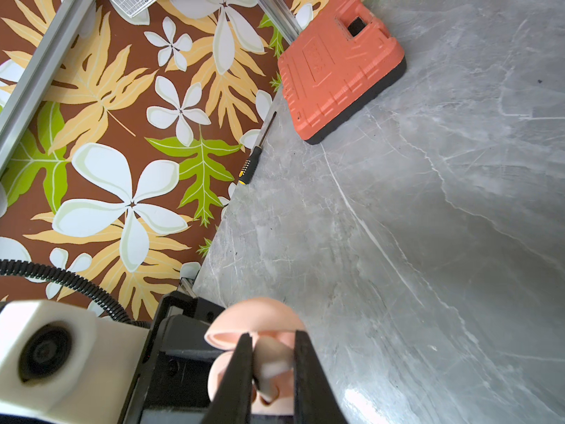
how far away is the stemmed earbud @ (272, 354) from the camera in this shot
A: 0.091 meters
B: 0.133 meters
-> A
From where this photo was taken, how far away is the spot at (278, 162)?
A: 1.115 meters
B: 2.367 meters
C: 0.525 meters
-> C
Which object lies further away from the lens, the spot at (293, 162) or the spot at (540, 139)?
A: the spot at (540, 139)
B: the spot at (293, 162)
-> B
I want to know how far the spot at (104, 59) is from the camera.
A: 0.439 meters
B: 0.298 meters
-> A
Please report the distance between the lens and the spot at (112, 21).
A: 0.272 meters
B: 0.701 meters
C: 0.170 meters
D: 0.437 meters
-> D
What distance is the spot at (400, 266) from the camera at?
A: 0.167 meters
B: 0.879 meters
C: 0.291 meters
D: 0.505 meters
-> C
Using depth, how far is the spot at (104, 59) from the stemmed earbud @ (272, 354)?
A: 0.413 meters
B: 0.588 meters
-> B
